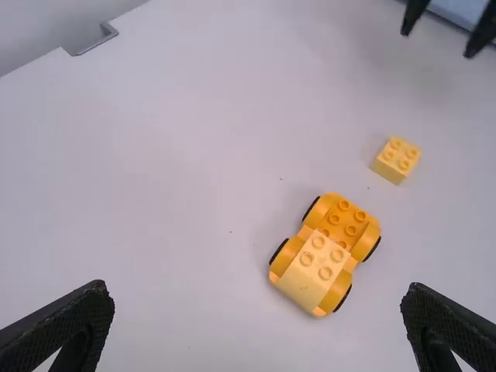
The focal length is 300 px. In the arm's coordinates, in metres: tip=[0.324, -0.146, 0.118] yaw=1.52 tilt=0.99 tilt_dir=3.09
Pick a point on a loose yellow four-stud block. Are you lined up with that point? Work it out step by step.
Loose yellow four-stud block: pixel (393, 163)
Spot straight below the gripper: (259, 339)
Error right in the picture: about 0.128 m
Error up in the picture: about 0.146 m
Picture right, in the arm's axes = (cos(yaw), sin(yaw)) = (cos(1.52), sin(1.52)) = (0.051, 0.999)
Picture up, in the arm's axes = (-sin(yaw), cos(yaw)) = (-0.999, 0.051)
Move = error right * picture right + error up * picture up = 0.128 * (0.051, 0.999) + 0.146 * (-0.999, 0.051) = (-0.139, 0.135) m
New position = tip + move = (0.324, -0.146) + (-0.139, 0.135) = (0.185, -0.011) m
Distance to move = sqrt((-0.139)^2 + 0.135^2) = 0.194 m
Lined up (within 0.02 m)? 0.194 >= 0.02, so no
